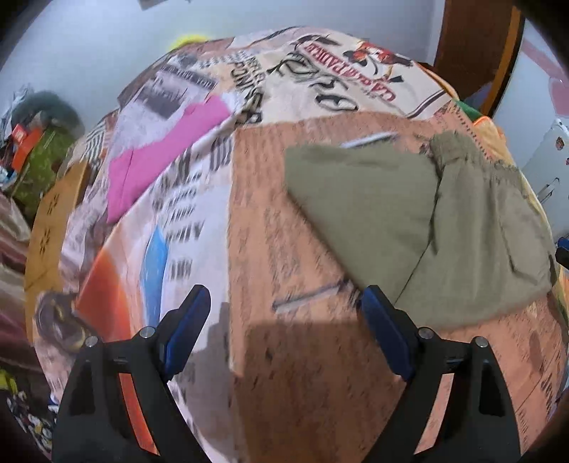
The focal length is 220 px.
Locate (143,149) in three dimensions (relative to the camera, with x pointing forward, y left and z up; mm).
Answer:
(339, 276, 155)

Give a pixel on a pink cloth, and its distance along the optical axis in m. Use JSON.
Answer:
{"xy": [160, 153], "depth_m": 0.295}

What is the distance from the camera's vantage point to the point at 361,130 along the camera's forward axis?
26.0 centimetres

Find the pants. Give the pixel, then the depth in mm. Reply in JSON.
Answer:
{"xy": [445, 232], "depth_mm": 135}

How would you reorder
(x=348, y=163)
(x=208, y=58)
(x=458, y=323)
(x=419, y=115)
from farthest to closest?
(x=208, y=58), (x=419, y=115), (x=348, y=163), (x=458, y=323)

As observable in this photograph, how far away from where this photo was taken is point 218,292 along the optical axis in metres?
0.15

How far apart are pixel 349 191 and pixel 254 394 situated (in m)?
0.16

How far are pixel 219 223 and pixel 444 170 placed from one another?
221 mm

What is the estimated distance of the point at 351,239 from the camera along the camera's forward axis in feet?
0.49

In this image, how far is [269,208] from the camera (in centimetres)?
19.5

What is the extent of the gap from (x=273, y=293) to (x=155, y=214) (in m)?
0.18

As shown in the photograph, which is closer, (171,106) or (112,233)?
(112,233)

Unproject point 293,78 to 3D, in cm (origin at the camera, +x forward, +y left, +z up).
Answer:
(32.9, -1.4, 27.5)

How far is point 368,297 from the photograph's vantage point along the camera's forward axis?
0.330 ft

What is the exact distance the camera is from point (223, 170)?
0.24 metres

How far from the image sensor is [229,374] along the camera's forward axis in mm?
111

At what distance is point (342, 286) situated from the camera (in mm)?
145

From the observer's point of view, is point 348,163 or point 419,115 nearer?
point 348,163

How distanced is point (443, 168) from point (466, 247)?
8.7 cm
